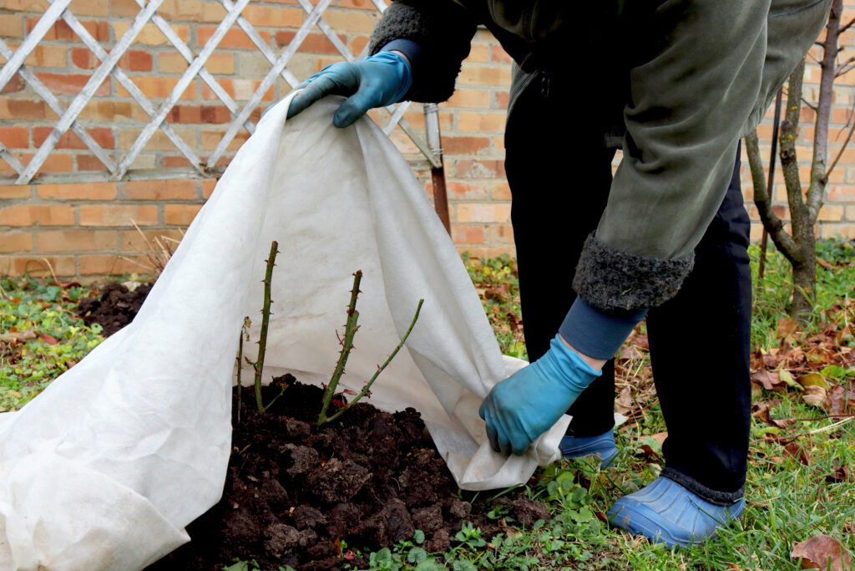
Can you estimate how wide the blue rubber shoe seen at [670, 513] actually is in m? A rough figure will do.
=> 0.1
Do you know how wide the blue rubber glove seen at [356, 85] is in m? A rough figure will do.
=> 0.1
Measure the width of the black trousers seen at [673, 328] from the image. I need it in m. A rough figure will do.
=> 0.5
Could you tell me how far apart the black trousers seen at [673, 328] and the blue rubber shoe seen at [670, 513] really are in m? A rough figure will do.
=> 0.3
